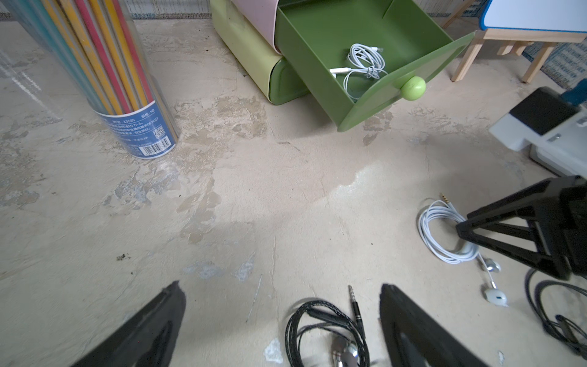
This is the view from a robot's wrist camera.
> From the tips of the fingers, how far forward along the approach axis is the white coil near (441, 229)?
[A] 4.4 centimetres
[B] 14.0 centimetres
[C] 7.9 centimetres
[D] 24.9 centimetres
[B]
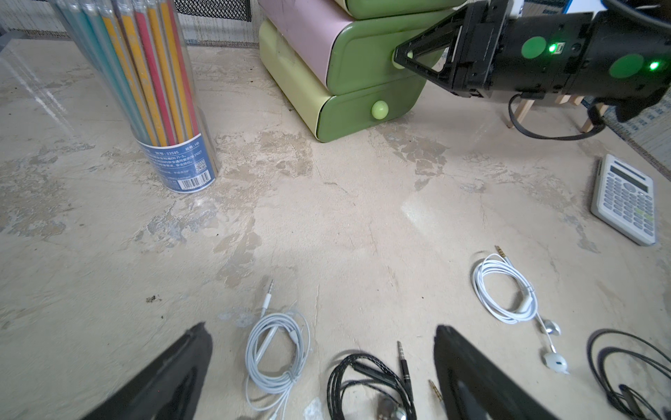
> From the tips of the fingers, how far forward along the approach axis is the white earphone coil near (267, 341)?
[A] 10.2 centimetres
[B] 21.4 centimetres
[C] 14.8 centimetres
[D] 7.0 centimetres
[D]
